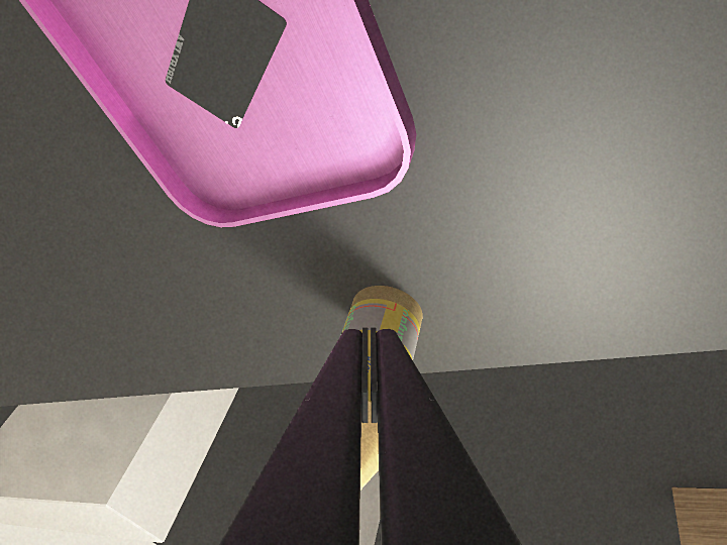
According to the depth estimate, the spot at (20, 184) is 45.6 centimeters from the camera.
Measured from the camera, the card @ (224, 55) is 31.9 centimeters away.
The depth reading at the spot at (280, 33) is 30.1 centimeters.
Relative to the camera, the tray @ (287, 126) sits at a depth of 34.4 centimeters.
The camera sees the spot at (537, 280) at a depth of 38.6 centimeters.
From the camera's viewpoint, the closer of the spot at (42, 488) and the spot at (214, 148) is the spot at (214, 148).
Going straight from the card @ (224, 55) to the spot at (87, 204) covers 21.7 centimeters.
